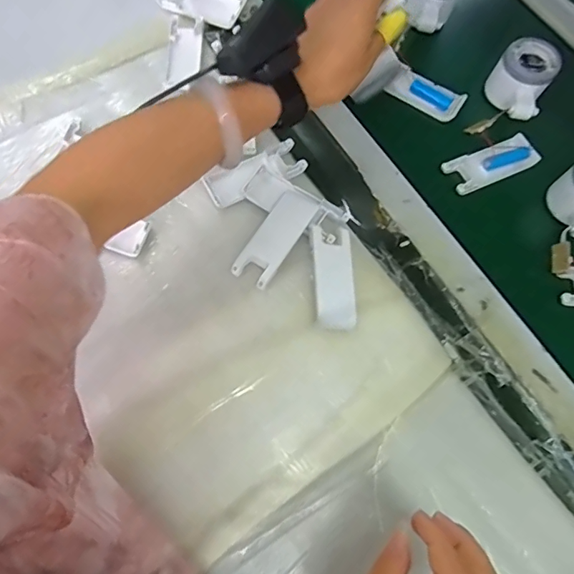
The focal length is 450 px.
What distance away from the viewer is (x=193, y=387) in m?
0.391

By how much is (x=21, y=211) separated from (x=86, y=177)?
0.190 ft

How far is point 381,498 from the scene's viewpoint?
0.384m

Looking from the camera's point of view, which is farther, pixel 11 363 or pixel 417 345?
pixel 417 345

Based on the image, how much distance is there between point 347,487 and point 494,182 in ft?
1.180

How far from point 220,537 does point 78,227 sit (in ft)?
0.859

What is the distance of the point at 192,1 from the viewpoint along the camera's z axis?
55.9cm

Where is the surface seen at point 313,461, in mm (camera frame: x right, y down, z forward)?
(21, 149, 383)

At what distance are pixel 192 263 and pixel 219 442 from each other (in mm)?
171

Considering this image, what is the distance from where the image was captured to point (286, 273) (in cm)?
43.2

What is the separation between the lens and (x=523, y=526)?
386mm

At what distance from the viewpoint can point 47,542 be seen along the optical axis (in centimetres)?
17.0

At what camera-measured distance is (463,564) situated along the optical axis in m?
0.278

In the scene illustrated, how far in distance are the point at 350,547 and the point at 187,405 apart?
179 mm

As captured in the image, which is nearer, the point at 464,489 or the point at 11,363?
the point at 11,363

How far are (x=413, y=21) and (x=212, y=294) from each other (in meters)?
0.414

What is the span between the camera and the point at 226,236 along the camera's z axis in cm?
45.3

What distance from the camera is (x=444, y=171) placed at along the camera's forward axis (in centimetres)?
51.6

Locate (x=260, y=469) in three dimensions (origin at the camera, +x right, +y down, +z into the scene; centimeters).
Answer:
(-2.3, 15.5, 37.7)

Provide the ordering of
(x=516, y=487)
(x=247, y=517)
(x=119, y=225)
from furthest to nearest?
(x=516, y=487), (x=247, y=517), (x=119, y=225)

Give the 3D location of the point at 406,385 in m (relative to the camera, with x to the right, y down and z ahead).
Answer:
(0.106, 0.089, 0.414)

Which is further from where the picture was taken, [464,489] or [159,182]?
[464,489]

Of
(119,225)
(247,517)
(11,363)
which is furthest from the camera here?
(247,517)
